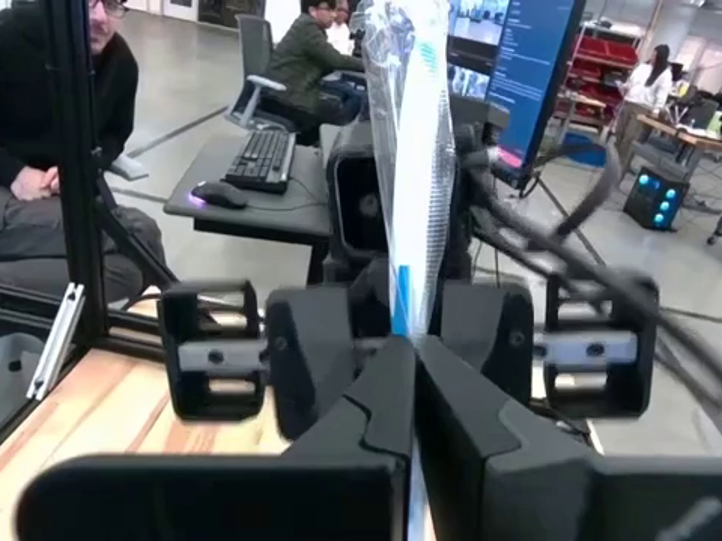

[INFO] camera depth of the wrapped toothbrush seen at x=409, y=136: 0.116 m.
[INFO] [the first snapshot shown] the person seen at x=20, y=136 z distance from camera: 1.264 m.
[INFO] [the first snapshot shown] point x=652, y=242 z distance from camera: 4.204 m.
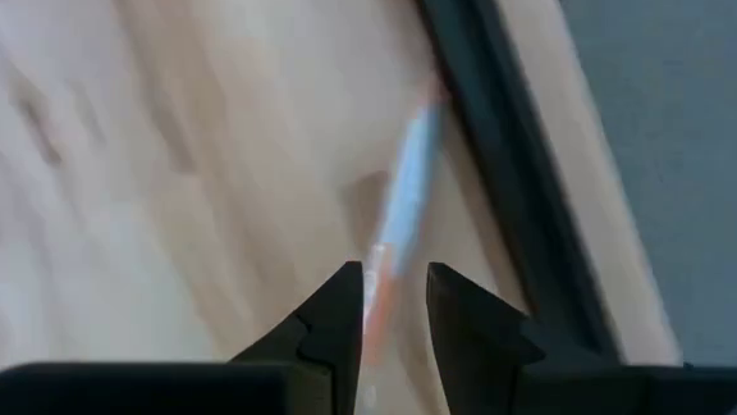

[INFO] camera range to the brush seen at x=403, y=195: 0.144 m.
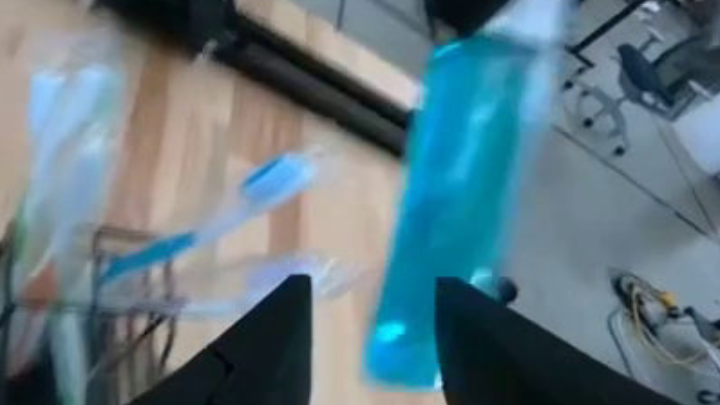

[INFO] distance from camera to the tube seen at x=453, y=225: 0.111 m.
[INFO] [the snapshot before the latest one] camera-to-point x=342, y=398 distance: 0.068 m.
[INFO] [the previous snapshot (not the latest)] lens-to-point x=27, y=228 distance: 0.158 m.
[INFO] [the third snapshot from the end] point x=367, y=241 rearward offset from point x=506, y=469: 0.149 m.
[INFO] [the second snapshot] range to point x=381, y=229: 0.146 m.
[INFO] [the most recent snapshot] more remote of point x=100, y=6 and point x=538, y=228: Point x=538, y=228.
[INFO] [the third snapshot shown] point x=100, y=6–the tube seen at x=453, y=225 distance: 0.471 m.
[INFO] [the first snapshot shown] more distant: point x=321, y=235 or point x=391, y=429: Point x=321, y=235.
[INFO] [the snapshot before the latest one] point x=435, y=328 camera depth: 0.095 m.
